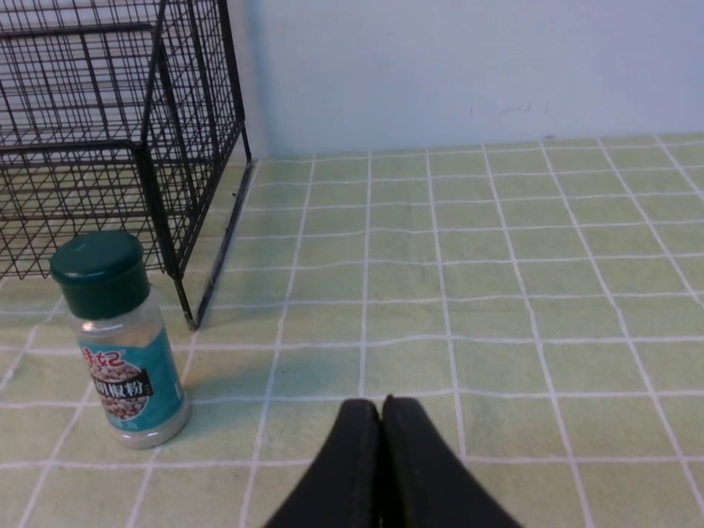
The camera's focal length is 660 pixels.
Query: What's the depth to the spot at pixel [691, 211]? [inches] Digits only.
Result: 18.8
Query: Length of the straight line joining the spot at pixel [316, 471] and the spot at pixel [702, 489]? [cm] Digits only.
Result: 25.8
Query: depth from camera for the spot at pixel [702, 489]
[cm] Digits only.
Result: 28.3
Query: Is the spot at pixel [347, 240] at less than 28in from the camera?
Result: Yes.
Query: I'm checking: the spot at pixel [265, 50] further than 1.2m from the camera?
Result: No.
